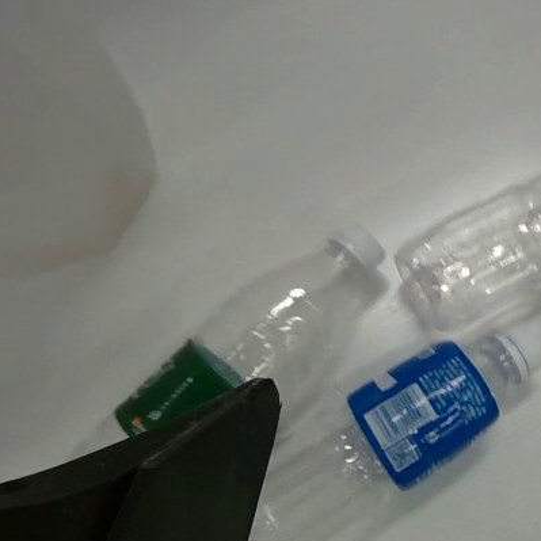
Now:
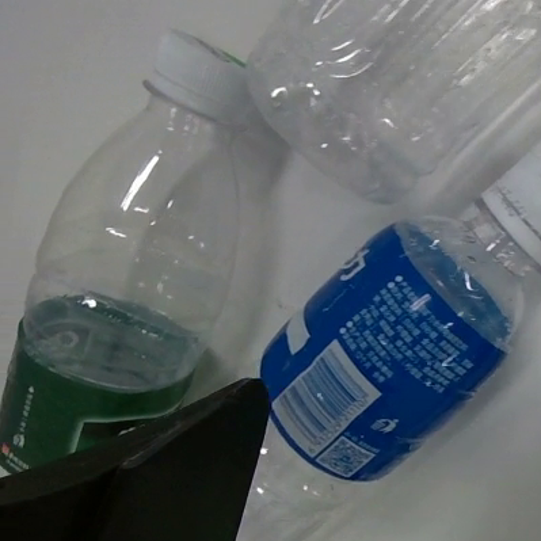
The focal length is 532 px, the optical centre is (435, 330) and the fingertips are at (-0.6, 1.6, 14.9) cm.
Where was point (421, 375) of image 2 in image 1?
[460, 409]
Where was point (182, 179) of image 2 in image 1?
[321, 288]
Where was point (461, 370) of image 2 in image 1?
[480, 413]
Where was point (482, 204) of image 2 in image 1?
[494, 340]
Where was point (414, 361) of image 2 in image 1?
[459, 400]
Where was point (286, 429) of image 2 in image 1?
[372, 429]
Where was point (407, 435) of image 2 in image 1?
[440, 450]
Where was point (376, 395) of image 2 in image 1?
[434, 416]
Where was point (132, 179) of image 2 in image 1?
[297, 280]
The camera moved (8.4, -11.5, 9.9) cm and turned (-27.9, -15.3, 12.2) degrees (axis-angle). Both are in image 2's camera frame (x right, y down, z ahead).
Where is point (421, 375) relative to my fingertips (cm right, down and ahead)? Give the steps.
Match in image 1: (460, 409)
Lens distortion: small
Corrected for the turn = (460, 409) rotated by (27.9, 15.3, -12.2) degrees = (603, 114)
Parallax in y = 114 - 375 = -261 px
Pixels from centre = 114 - 330 = -216 px
Depth = (focal length × move down - pixels from centre × move ahead) / parallax = (532 × (-11.5) - (-216) × 9.9) / (-261) = (-6118 - (-2138.4)) / (-261) = -3979.6 / (-261) = 15.2 cm
Right of the camera = (x - centre x) × depth / focal length = (421 - 435) × 15.2 / 532 = -0.4 cm
Down from the camera = (y - centre y) × depth / focal length = (375 - 330) × 15.2 / 532 = 1.3 cm
Offset = (right, down, depth) - fingertips = (-0.4, 1.3, 15.2) - (-0.6, 1.6, 14.9) = (0.2, -0.3, 0.3) cm
Between the fingers? yes
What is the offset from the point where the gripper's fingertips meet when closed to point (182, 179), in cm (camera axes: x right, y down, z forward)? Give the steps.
Match in image 1: (321, 288)
Lens distortion: small
Corrected for the turn = (321, 288) rotated by (27.9, 15.3, -12.2) degrees = (422, 13)
Parallax in x = 422 - 182 = 240 px
Pixels from centre = 422 - 435 = -13 px
Depth = (focal length × move right - pixels from centre × move ahead) / parallax = (532 × 8.4 - (-13) × 9.9) / 240 = (4468.8 - (-128.7)) / 240 = 4597.5 / 240 = 19.2 cm
Right of the camera = (x - centre x) × depth / focal length = (182 - 435) × 19.2 / 532 = -9.1 cm
Down from the camera = (y - centre y) × depth / focal length = (179 - 330) × 19.2 / 532 = -5.4 cm
Offset = (right, down, depth) - fingertips = (-9.1, -5.4, 19.2) - (-0.6, 1.6, 14.9) = (-8.5, -7.0, 4.3) cm
Between the fingers? no
